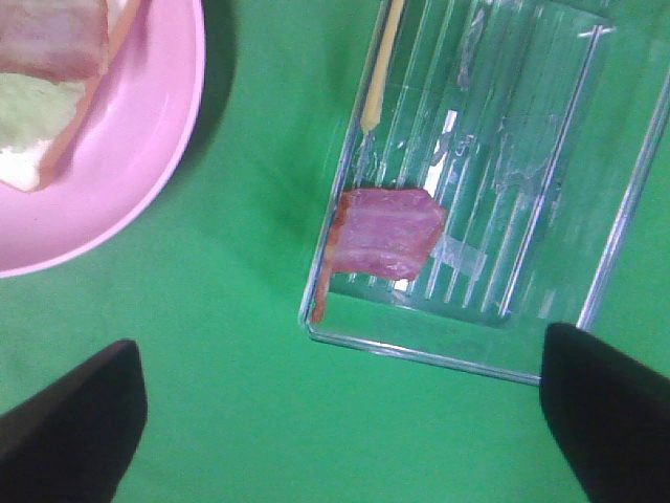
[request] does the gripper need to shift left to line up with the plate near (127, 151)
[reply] Yes.
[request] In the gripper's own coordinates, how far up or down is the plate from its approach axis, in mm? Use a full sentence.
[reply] The end-effector-frame vertical offset from the gripper line to the plate comes out to 20 millimeters up.
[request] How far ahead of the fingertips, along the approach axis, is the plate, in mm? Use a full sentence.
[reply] Moving straight along its axis, the tool tip reaches the level of the plate after 144 millimeters.
